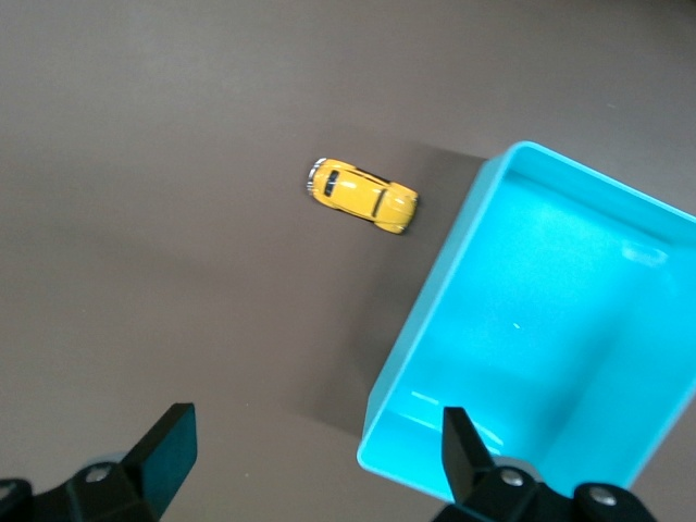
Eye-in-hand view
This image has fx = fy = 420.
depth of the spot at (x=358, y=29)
Its depth is about 41.0 centimeters.

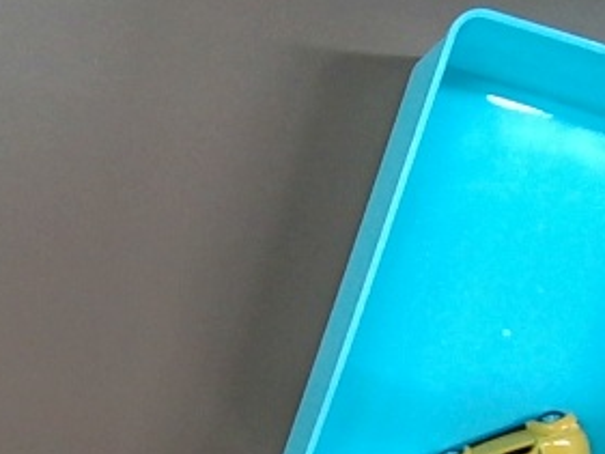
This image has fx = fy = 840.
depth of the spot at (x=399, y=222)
Its depth is about 55.2 centimeters.

